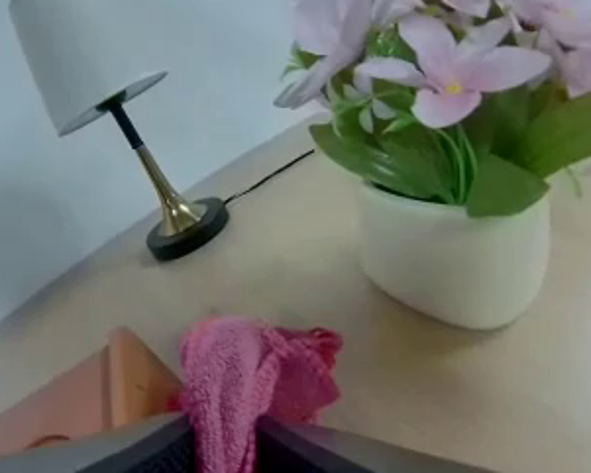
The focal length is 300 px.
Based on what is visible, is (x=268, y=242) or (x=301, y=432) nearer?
(x=301, y=432)

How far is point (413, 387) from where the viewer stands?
151 mm

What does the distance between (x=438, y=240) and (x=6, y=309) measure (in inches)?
29.43

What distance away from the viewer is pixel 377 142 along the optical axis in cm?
14.9

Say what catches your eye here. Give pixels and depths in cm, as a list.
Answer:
- cloth (236, 381): 9.1 cm

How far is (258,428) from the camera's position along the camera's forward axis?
3.29 inches

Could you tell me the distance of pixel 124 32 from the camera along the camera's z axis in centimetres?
25.4

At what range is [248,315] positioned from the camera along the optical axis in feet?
0.783

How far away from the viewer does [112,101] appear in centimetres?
29.9

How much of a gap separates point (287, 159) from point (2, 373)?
58.9 cm

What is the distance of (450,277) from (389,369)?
0.206 feet

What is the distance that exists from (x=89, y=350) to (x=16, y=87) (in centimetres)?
53.6

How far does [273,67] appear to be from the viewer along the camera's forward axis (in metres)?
0.709

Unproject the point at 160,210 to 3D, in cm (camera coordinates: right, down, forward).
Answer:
(-28.2, -5.9, 57.8)

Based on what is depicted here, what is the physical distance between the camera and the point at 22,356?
28.8 cm

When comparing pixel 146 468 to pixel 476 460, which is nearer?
pixel 146 468

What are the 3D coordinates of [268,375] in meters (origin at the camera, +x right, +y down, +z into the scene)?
(-0.008, 0.049, 0.097)

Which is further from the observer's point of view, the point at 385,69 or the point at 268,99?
the point at 268,99
